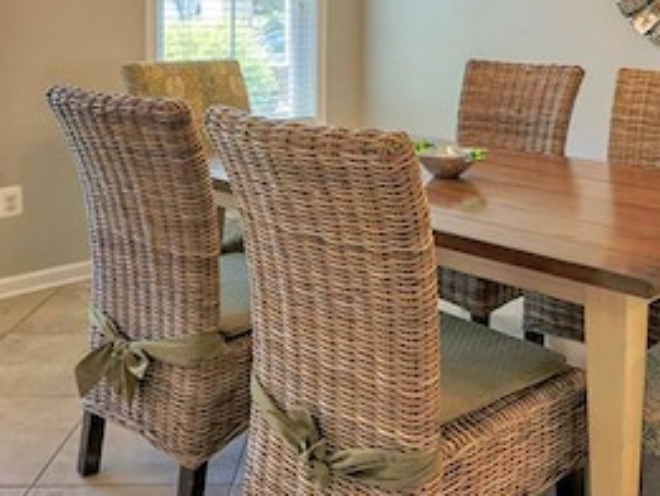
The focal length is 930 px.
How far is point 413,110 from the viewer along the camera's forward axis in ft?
15.5

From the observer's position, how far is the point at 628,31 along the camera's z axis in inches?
147

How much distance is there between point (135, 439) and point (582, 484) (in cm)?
127

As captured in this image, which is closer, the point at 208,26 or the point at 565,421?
the point at 565,421

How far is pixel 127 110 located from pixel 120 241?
39 centimetres

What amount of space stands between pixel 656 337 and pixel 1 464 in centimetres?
177

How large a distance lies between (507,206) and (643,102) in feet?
3.21

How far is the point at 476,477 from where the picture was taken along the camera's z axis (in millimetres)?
1663

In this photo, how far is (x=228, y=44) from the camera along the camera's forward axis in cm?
448

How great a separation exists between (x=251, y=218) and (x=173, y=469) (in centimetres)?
108

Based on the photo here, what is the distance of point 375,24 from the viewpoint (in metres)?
4.83

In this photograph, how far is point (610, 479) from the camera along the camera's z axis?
1.73 metres

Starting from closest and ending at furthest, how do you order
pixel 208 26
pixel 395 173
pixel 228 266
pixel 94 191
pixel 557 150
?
pixel 395 173 < pixel 94 191 < pixel 228 266 < pixel 557 150 < pixel 208 26

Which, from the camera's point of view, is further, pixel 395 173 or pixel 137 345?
pixel 137 345

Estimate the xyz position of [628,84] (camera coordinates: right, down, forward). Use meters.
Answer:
(0.94, -0.51, 2.82)

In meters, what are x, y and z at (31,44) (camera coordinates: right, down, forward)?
(-1.18, -0.82, 3.81)

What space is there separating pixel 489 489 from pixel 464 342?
37cm

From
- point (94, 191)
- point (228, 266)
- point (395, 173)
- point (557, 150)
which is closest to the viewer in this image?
point (395, 173)

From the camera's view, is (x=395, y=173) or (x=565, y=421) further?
(x=565, y=421)

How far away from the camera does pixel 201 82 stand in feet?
10.9

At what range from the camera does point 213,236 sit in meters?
1.97

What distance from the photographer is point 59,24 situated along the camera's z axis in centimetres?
388

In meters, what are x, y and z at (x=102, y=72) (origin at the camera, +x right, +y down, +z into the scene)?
(-0.96, -0.76, 4.06)
